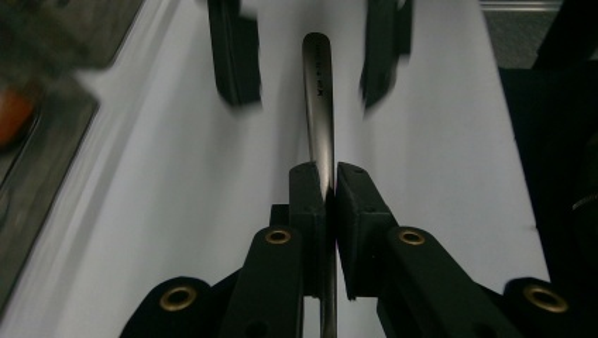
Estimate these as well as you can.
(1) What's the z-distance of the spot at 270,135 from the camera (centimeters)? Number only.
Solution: 18.6
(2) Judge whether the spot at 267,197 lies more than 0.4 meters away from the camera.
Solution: No.
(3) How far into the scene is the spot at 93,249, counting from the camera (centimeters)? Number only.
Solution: 16.5
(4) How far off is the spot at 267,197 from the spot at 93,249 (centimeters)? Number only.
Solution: 9.8
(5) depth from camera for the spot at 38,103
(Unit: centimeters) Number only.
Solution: 16.5
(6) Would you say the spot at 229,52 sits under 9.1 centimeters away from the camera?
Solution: No.
